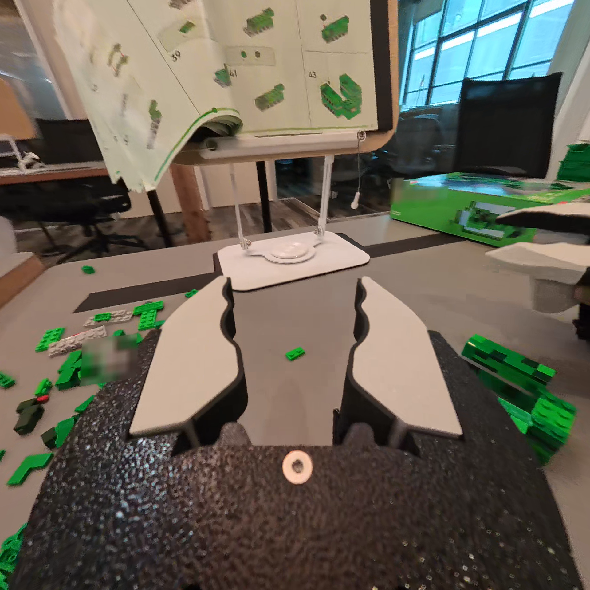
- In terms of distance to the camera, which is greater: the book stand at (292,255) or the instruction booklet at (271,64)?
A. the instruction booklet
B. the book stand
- B. the book stand
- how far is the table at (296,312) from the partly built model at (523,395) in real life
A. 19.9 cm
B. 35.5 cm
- A. 19.9 cm
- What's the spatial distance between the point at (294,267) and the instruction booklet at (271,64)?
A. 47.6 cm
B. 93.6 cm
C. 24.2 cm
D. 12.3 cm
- C. 24.2 cm
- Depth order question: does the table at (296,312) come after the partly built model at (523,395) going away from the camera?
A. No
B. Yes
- B. Yes
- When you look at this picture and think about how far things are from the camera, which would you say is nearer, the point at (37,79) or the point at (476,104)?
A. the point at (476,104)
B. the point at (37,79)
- A. the point at (476,104)
